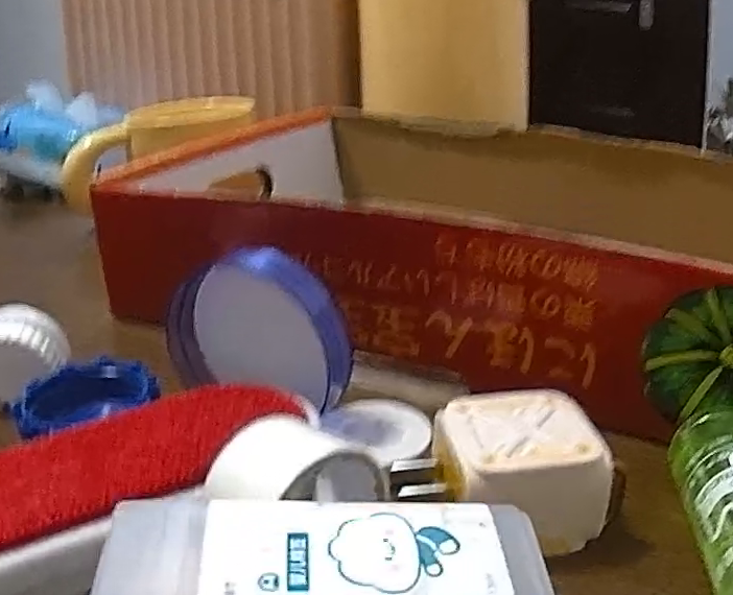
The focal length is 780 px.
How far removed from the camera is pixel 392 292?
0.294 meters

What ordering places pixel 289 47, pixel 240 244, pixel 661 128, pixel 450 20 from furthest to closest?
pixel 661 128 > pixel 289 47 > pixel 450 20 > pixel 240 244

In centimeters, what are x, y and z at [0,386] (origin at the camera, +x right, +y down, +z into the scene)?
(-14.9, 3.3, 29.1)

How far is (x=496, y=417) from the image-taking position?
0.222 metres

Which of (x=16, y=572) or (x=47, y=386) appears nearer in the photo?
(x=16, y=572)

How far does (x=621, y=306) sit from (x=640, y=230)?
0.230 meters

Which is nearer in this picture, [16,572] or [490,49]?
[16,572]

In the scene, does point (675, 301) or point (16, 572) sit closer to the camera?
point (16, 572)

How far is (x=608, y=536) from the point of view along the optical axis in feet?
0.715

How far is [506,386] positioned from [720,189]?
23.6 centimetres

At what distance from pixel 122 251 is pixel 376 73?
333 millimetres

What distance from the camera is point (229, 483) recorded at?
184mm

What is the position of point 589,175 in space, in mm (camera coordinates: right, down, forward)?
(137, -78, 467)

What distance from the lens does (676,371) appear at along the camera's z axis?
25.1 centimetres

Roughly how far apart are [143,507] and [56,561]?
0.242ft

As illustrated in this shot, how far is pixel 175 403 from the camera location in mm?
237

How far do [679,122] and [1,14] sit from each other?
3.847 m

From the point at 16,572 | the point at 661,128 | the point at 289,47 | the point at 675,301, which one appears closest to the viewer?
the point at 16,572

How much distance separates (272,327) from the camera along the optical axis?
25.8 centimetres

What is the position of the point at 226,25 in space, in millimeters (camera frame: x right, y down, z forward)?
(-119, -242, 648)

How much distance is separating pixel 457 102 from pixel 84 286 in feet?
1.068

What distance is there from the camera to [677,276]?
0.239m

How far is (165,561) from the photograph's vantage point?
114mm
